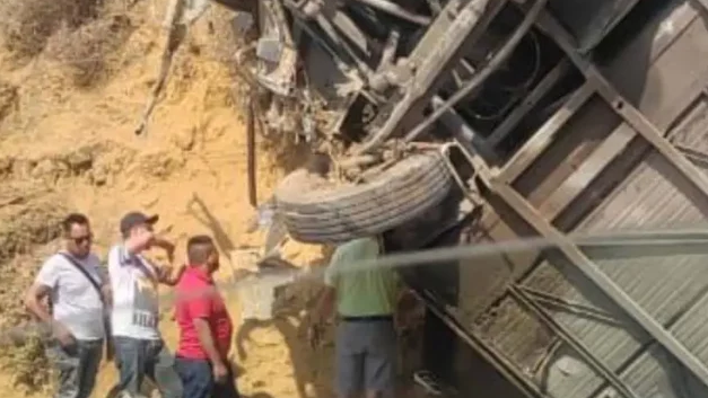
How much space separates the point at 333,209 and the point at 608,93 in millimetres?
1289

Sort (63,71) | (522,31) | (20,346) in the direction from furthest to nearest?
(63,71), (20,346), (522,31)

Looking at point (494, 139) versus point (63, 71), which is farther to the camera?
point (63, 71)

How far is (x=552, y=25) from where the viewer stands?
7.72 m

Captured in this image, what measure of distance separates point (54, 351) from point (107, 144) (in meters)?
2.80

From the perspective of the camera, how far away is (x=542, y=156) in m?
7.87

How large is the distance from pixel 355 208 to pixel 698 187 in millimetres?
1485

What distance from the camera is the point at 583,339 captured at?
26.0 ft

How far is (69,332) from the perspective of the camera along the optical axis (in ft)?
26.5

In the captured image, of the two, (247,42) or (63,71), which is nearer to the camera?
(247,42)

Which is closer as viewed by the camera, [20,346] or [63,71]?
[20,346]

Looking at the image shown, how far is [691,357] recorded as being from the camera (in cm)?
778

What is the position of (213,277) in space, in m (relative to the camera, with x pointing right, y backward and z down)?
(-0.73, -9.46, 0.41)

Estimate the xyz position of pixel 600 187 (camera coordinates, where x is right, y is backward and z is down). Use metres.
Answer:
(1.07, -7.85, -0.05)

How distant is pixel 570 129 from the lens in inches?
309

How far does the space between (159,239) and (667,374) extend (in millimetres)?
2763

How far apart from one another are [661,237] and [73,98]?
17.0 feet

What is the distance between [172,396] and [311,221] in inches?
43.0

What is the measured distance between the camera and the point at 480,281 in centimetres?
783

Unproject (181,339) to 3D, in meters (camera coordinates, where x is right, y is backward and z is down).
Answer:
(-0.80, -8.47, 0.66)

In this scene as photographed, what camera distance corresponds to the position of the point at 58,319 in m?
8.34

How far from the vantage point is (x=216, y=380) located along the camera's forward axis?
8.56 m

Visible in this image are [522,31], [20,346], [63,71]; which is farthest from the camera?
[63,71]
